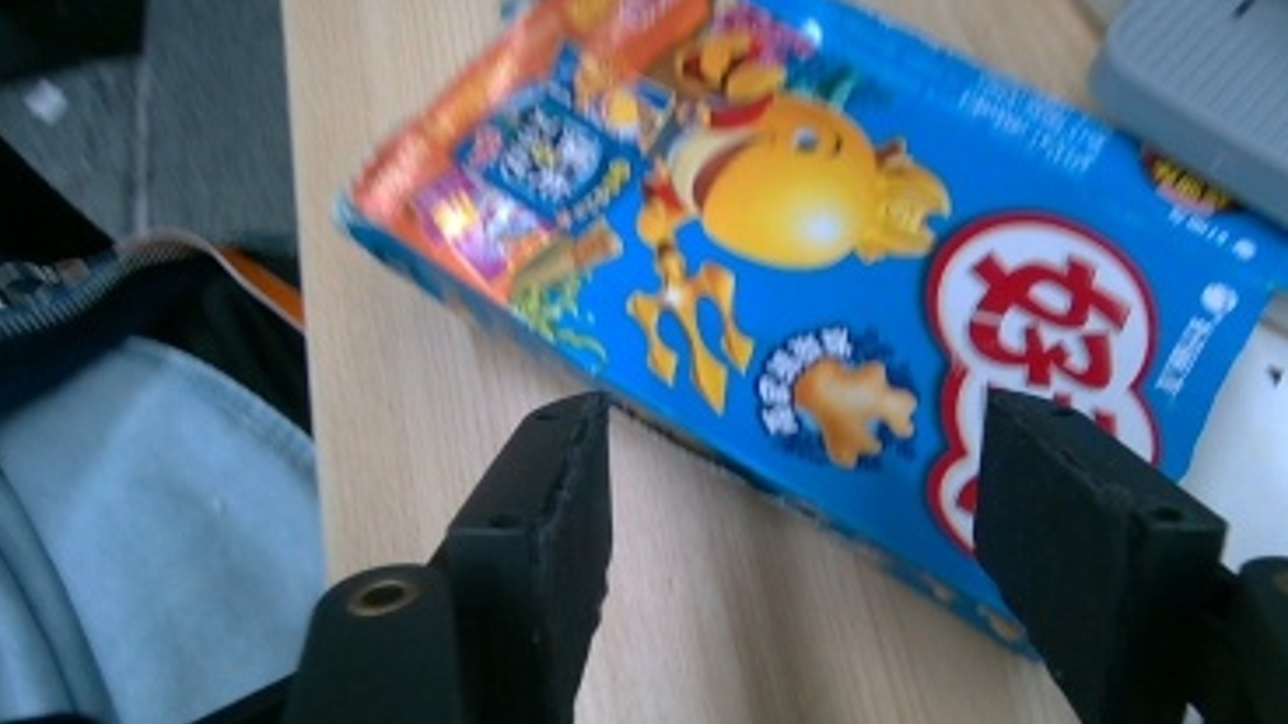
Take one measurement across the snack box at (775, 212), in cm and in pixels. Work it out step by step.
Actual size ≈ 15.2 cm
Endpoints: (498, 43), (1188, 464)
Size in pixels = sqrt((1188 - 498)^2 + (464 - 43)^2) = 808 px
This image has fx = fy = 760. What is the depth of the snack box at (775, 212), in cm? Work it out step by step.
Distance = focal length * actual size / size in pixels = 760 * 15.2 / 808 = 14.3 cm
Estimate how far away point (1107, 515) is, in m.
0.07
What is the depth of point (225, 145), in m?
0.98
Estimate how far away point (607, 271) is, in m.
0.14
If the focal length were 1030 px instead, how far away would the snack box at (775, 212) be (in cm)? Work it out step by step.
Distance = focal length * actual size / size in pixels = 1030 * 15.2 / 808 = 19.4 cm
